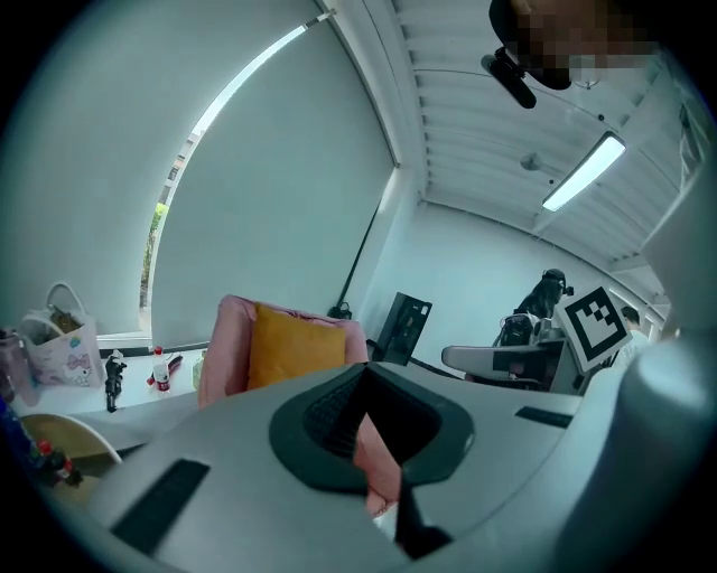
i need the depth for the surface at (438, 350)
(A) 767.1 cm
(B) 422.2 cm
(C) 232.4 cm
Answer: (C)
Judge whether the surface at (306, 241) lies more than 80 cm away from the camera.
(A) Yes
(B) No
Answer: (A)
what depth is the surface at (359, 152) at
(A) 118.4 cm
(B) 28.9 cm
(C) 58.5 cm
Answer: (A)
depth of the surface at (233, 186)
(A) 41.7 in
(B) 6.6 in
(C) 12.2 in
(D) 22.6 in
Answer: (D)
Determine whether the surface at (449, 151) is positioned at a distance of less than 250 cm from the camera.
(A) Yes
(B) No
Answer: (A)
